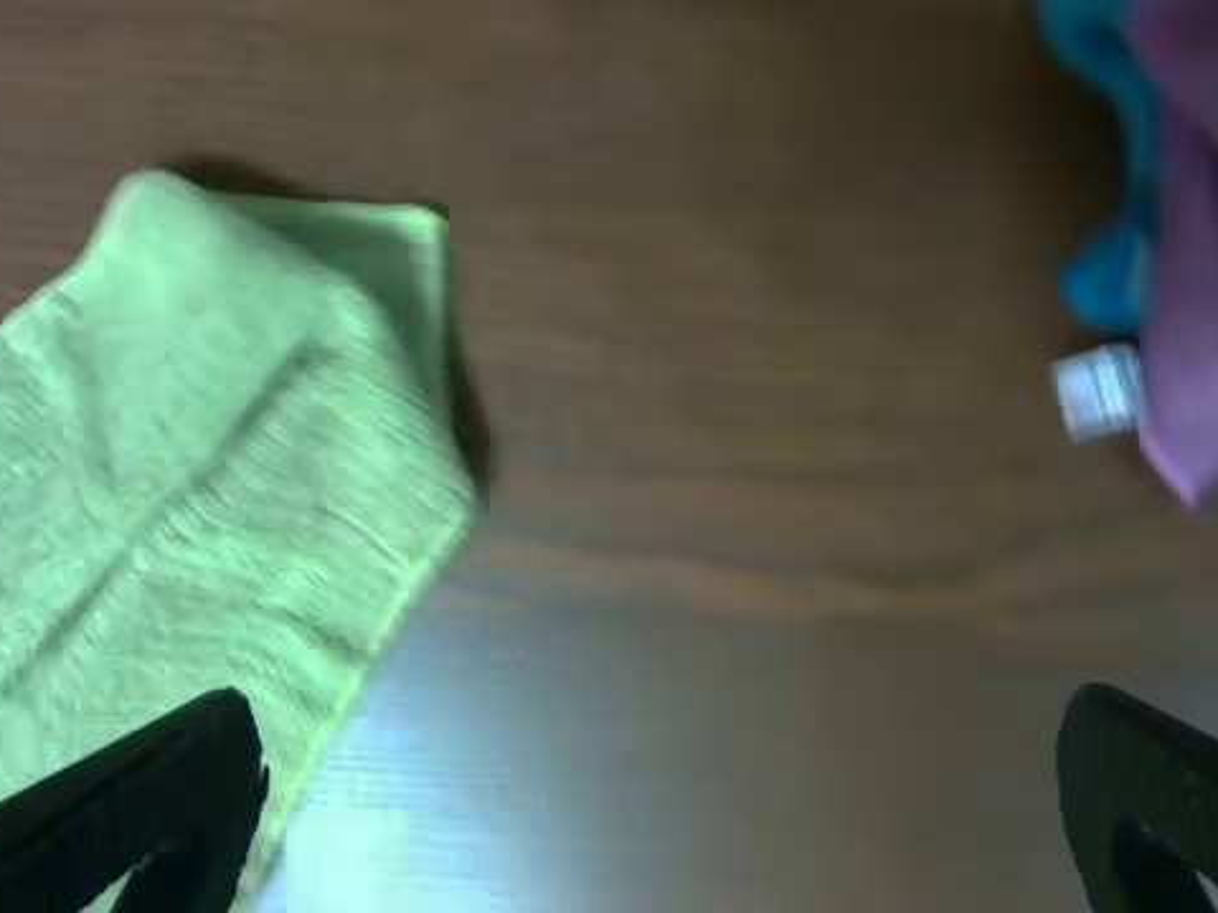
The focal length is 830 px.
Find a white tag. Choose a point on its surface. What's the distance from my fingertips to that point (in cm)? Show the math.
Where the fingertips would meet: at (643, 755), depth ≈ 9.5 cm
White tag: at (1100, 389), depth ≈ 26.0 cm
Forward = object depth - fingertip depth = 26.0 - 9.5 = 16.5 cm
Right of the fingertips ≈ 14.5 cm
Down from the fingertips ≈ -5.5 cm
Total distance = √(forward² + right² + down²) = √(16.5² + 14.5² + (-5.5)²) = 22.6 cm
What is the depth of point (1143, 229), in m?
0.245
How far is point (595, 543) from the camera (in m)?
0.264
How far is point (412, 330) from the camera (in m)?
0.259
